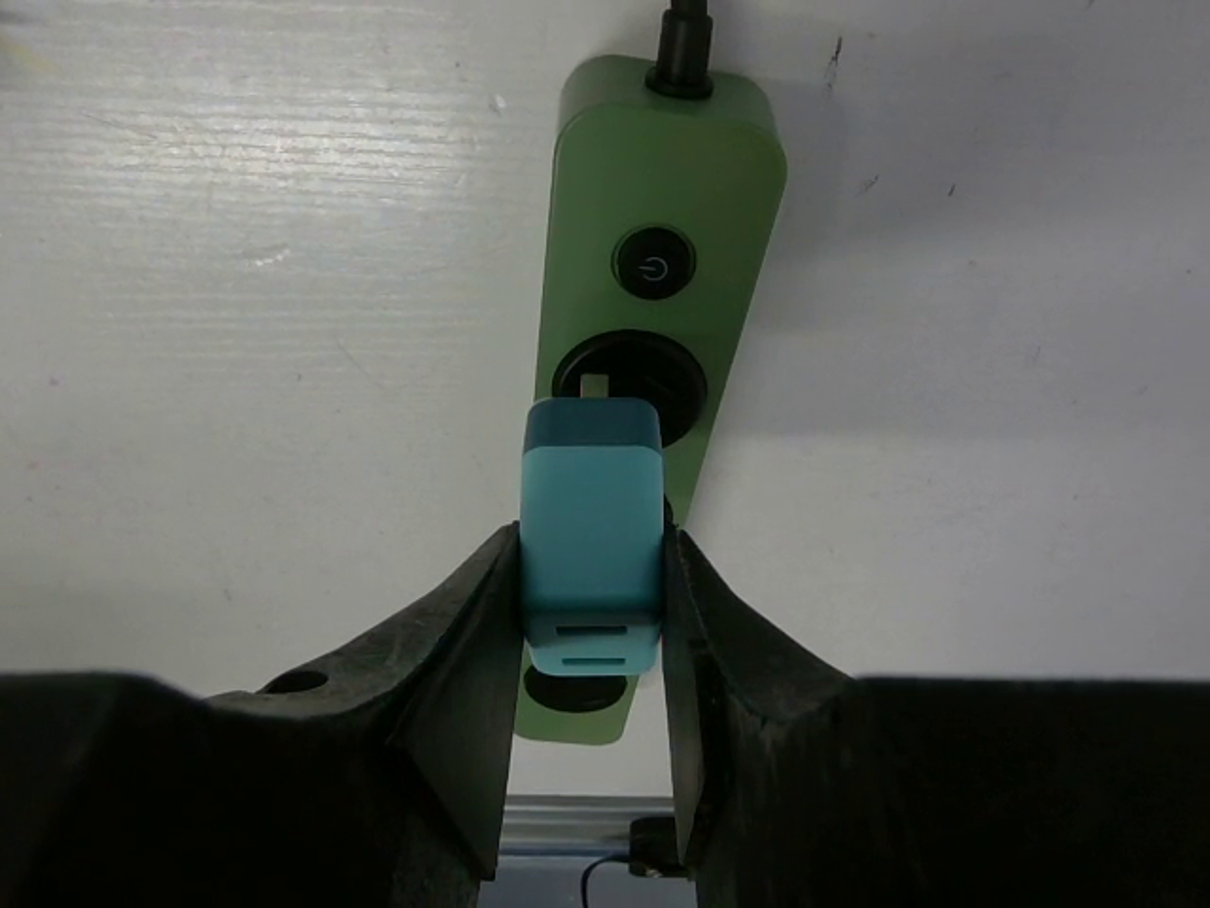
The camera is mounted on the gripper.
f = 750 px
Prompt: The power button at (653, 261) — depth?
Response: That's 15.5 cm.

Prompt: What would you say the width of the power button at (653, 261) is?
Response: Something like 1.7 cm.

